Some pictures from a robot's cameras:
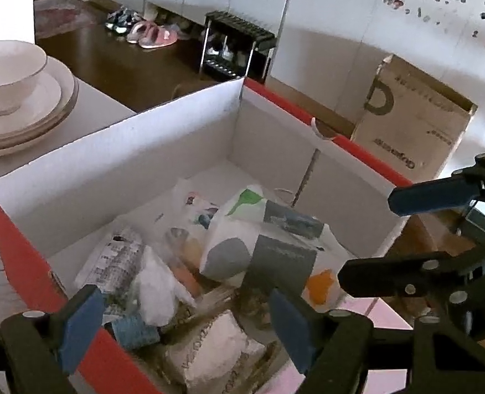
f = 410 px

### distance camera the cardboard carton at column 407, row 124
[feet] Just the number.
5.3

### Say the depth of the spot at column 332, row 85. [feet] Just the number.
6.3

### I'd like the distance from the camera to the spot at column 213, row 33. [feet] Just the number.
6.6

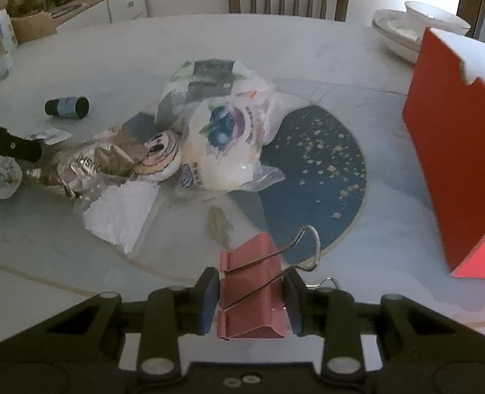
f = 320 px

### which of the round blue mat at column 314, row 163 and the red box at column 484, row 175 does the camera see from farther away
round blue mat

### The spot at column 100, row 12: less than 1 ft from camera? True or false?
false

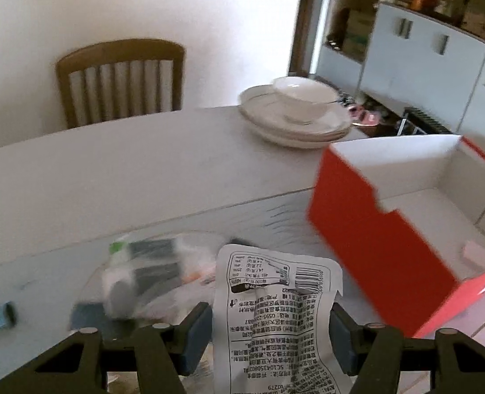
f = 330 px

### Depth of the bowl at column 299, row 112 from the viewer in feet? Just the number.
1.7

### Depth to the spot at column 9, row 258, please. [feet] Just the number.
1.1

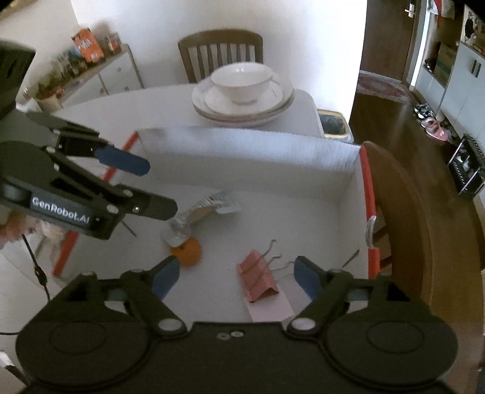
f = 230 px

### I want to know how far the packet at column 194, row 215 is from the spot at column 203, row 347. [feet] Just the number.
0.8

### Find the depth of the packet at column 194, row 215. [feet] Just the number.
0.9

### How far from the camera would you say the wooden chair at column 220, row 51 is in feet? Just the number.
3.2

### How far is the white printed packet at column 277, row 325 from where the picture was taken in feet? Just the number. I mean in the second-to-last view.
0.4

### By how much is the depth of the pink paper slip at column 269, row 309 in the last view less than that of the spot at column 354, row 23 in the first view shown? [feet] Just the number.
4.9

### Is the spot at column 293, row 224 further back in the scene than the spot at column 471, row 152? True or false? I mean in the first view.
false

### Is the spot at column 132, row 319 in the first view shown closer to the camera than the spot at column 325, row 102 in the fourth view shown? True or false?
true

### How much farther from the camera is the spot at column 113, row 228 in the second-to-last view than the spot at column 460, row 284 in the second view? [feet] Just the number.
0.7

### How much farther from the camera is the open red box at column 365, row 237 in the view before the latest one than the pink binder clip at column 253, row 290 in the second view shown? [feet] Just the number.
0.6

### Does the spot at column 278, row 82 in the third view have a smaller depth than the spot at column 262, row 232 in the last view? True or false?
false

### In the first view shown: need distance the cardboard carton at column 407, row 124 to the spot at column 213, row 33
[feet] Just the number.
3.5

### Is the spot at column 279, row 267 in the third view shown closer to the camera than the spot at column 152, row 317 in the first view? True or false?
true

